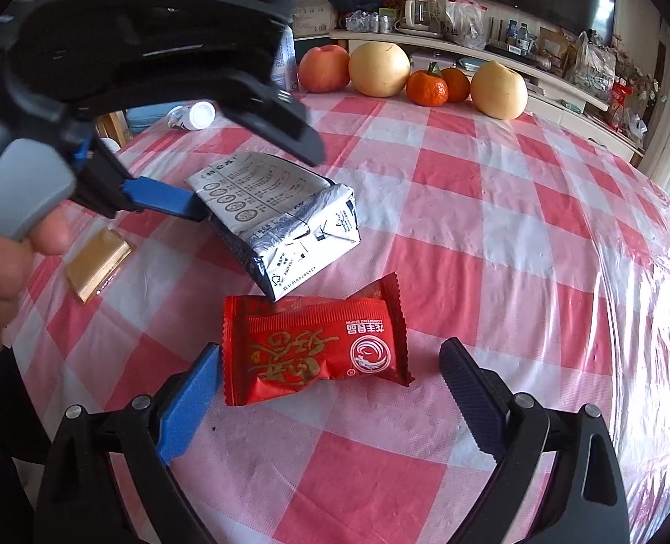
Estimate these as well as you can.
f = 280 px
1. Camera distance of the red snack wrapper at (314, 347)? Answer in cm.
Approximately 9.9 cm
2. Camera distance of the point at (198, 446)? Answer in cm.
Approximately 9.3 cm
3. Camera distance of the checked table at (494, 224)? Answer in cm.
Approximately 16.1 cm
4. Camera distance of the point at (371, 32)? Answer in cm.
Approximately 91.3 cm
5. Camera distance of the point at (170, 122)? Answer in cm.
Approximately 28.0 cm
6. Camera distance of the point at (539, 183)? Answer in cm.
Approximately 19.1 cm
7. quick q: the point at (286, 258) farther from cam than the point at (212, 262)?
No
